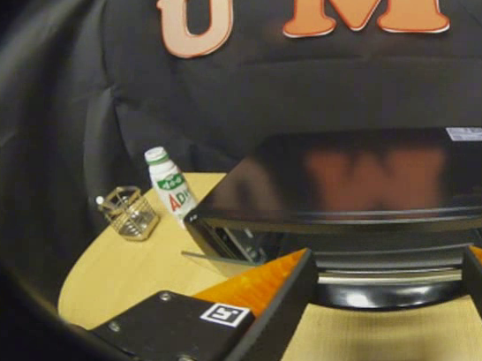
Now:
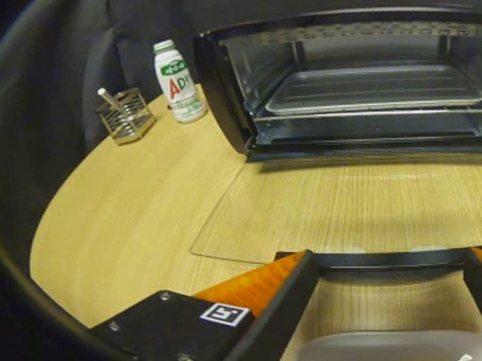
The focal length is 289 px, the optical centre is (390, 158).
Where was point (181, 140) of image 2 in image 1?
[187, 248]
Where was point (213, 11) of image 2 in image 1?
[212, 88]
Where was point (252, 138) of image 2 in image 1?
hidden
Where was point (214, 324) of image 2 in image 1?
on the gripper
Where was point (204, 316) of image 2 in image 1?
on the gripper
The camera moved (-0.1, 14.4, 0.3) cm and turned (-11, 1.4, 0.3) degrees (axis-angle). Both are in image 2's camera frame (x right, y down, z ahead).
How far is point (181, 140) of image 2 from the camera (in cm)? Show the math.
In image 1: (187, 248)
Lens distortion: too large to triangulate
Depth by eye ≈ 41.7 cm
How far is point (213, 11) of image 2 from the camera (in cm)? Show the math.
In image 1: (212, 88)
Lens distortion: too large to triangulate
Depth by eye ≈ 62.3 cm
